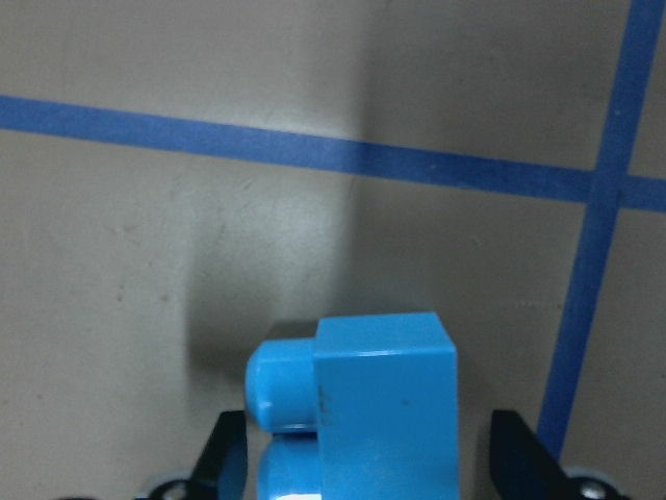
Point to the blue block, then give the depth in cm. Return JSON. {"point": [360, 406], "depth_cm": 13}
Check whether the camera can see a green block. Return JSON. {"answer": false}
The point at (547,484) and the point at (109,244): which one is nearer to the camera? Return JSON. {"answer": "point at (547,484)"}
